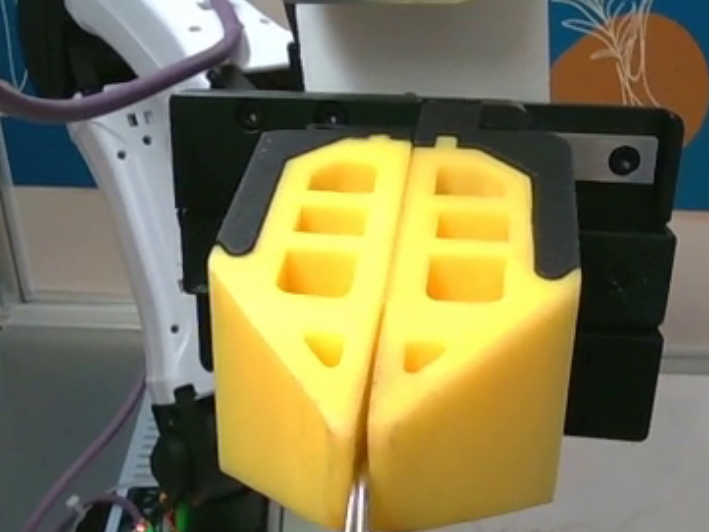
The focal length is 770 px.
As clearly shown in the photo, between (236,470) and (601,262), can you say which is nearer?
(236,470)

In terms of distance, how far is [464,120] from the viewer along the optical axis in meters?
0.14

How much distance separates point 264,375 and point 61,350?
0.69 metres

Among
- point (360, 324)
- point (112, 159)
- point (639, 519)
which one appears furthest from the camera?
point (639, 519)

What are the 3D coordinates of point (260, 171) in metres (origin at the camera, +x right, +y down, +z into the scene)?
(-0.015, -0.015, 0.123)

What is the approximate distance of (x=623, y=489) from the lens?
62.1cm

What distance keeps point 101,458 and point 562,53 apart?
0.53m

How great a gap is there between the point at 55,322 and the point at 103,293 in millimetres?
58

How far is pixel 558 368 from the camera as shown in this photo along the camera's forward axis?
97 millimetres

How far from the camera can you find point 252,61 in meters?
0.33

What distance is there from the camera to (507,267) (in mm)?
101

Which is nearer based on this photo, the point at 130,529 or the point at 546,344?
the point at 546,344

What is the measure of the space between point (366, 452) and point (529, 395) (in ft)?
0.07

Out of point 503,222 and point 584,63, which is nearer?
point 503,222

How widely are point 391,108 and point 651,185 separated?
53 millimetres

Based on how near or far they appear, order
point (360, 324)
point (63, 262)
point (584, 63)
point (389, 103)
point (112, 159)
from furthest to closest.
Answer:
point (63, 262)
point (584, 63)
point (112, 159)
point (389, 103)
point (360, 324)

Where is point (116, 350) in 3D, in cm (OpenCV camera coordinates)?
(-22.7, 8.1, 73.4)

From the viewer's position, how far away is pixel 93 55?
1.453 feet

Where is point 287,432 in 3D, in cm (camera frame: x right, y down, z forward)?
(-0.8, 1.9, 8.9)

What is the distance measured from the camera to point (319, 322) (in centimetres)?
9.3

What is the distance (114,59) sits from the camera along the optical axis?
1.459 ft

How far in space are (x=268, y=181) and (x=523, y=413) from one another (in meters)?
0.05

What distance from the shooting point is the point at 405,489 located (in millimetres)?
84
